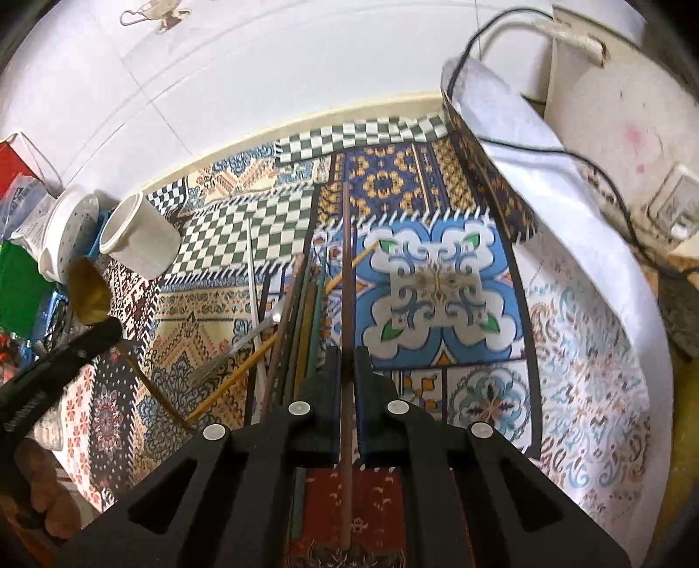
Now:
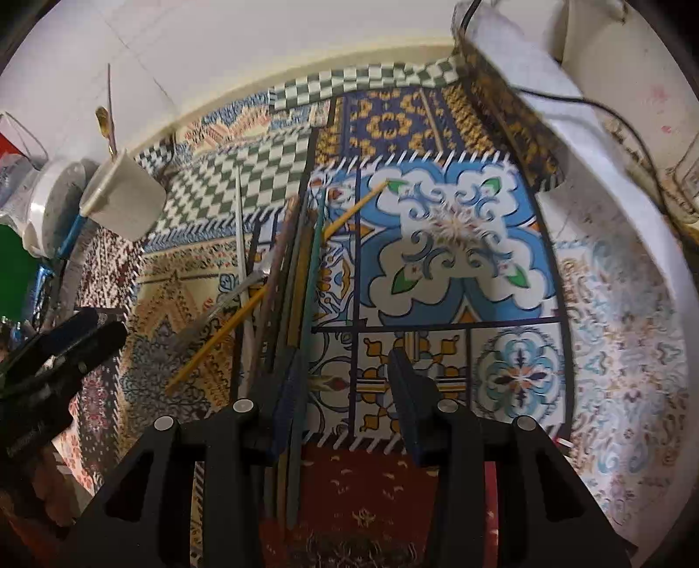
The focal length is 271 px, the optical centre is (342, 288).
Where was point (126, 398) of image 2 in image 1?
[143, 422]
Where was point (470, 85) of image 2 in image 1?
[458, 140]
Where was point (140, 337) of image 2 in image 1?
[158, 369]
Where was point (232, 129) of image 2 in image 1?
[241, 180]
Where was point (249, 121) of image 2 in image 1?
[257, 172]
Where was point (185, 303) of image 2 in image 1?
[203, 342]
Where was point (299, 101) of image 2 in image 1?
[303, 155]
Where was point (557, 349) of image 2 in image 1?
[524, 383]
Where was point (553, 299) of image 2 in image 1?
[522, 341]
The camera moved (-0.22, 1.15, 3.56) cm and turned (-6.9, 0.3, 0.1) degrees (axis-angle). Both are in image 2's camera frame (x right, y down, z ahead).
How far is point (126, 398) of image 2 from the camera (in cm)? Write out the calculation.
Same point in image 1: (143, 422)
Lens distortion: too large to triangulate
Estimated depth ≈ 19.5 cm
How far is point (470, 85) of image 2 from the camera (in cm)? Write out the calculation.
Same point in image 1: (458, 140)
Lens distortion: too large to triangulate
Estimated depth ≈ 20.3 cm
